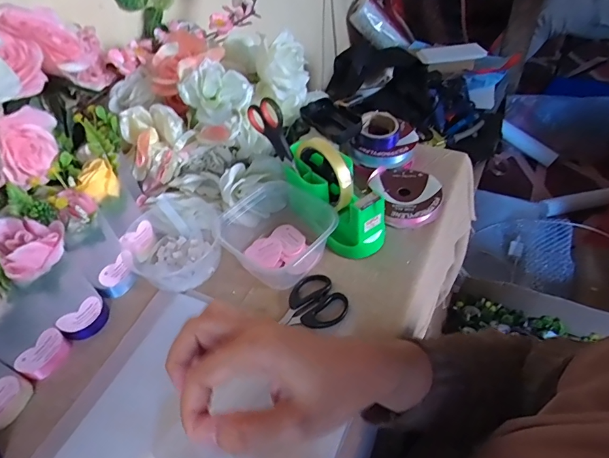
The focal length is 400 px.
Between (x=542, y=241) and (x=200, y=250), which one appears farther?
(x=542, y=241)

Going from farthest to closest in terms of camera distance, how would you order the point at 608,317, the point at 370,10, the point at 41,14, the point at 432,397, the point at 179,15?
the point at 370,10 → the point at 608,317 → the point at 179,15 → the point at 41,14 → the point at 432,397

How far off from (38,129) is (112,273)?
164 mm

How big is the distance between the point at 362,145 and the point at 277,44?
0.570 ft

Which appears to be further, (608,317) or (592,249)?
(592,249)

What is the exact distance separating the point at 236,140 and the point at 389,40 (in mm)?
1060

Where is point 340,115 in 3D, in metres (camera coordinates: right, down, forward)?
(0.052, -0.164, 0.581)

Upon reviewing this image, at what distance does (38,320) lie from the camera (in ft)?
1.30

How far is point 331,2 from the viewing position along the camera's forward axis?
1.18 meters

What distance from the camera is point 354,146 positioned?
56.8 cm

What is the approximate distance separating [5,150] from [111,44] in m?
0.31

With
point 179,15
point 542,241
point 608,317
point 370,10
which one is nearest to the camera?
point 179,15

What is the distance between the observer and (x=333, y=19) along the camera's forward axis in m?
1.22

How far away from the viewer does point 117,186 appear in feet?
1.47

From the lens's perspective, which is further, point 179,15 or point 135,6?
point 179,15

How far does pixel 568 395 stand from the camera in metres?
0.27

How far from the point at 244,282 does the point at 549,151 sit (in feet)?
4.18

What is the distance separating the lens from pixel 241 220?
52.2 centimetres

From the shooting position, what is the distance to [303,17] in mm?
1141

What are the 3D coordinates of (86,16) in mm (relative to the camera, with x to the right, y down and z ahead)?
(-294, -286, 543)

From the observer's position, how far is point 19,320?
38.2 centimetres

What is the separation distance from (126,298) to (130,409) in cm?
14.0

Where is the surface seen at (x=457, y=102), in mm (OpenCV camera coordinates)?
(389, -322, 1025)
